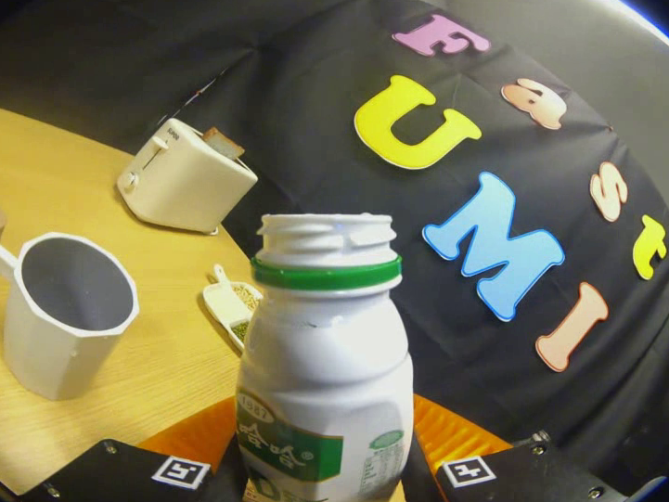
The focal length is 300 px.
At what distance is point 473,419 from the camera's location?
2.056ft

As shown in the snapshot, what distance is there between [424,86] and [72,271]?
3.305 ft

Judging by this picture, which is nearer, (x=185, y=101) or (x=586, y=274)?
(x=586, y=274)

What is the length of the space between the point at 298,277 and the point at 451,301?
0.702 metres

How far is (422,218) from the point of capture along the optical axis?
0.739 m

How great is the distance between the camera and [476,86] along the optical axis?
76.9 cm

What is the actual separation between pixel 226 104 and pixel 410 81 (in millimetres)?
638

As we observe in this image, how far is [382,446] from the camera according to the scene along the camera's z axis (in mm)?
69

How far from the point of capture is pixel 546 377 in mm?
604

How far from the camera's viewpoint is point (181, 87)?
2.919ft

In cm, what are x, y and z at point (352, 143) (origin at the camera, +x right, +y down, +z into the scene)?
(5.1, -35.0, 81.2)

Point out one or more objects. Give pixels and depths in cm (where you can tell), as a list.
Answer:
- orange ribbed coaster (460, 433): 8.8 cm
- table (5, 168)

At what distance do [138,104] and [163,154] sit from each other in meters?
0.730

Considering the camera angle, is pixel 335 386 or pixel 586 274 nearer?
pixel 335 386

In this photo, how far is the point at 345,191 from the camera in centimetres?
79.0

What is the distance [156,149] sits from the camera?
0.409 m

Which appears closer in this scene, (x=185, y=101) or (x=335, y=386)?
(x=335, y=386)

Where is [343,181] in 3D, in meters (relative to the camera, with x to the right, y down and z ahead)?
(0.025, -0.214, 0.796)
